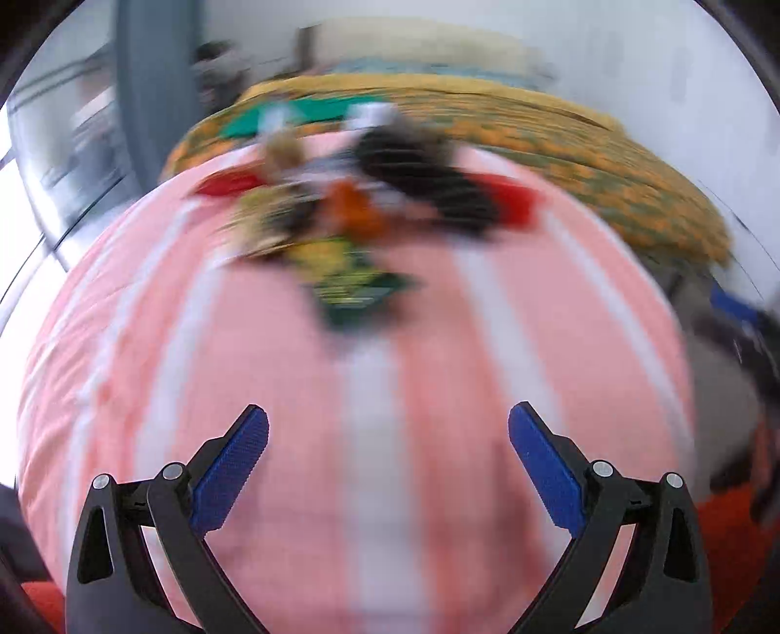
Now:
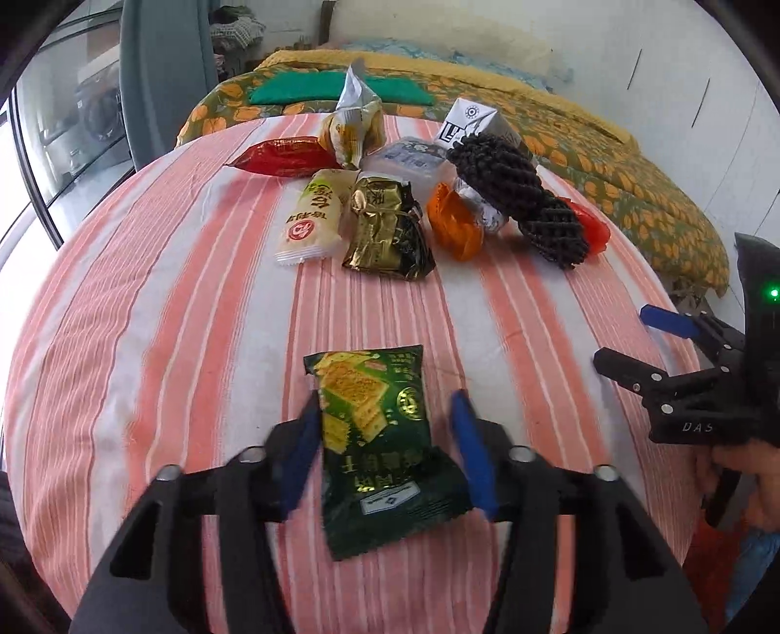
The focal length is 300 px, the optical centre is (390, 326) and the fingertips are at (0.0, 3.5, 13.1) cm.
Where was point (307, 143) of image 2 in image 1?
[251, 168]
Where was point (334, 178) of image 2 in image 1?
[266, 191]
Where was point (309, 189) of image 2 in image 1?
[243, 204]
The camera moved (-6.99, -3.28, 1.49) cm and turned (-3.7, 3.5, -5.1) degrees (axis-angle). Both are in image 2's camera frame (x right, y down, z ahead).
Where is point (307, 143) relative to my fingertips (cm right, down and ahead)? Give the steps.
Match in image 1: (251, 168)
Lens distortion: too large to triangulate
Estimated depth: about 20.9 cm
Right of the camera: about -6.9 cm
Down from the camera: about -15.3 cm
From the fingertips = (right, down, depth) - fingertips = (-6.9, -15.3, 20.9) - (0.0, 3.5, 13.1) = (-6.9, -18.8, 7.8) cm
Would the fingertips close on that exact spot? no
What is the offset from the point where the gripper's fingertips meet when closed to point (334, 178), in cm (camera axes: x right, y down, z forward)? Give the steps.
Match in image 1: (266, 191)
Lens distortion: too large to triangulate
Estimated depth: about 18.6 cm
Right of the camera: about -3.8 cm
Down from the camera: about -10.2 cm
From the fingertips = (right, down, depth) - fingertips = (-3.8, -10.2, 18.6) - (0.0, 3.5, 13.1) = (-3.8, -13.7, 5.5) cm
Would the fingertips close on that exact spot? no
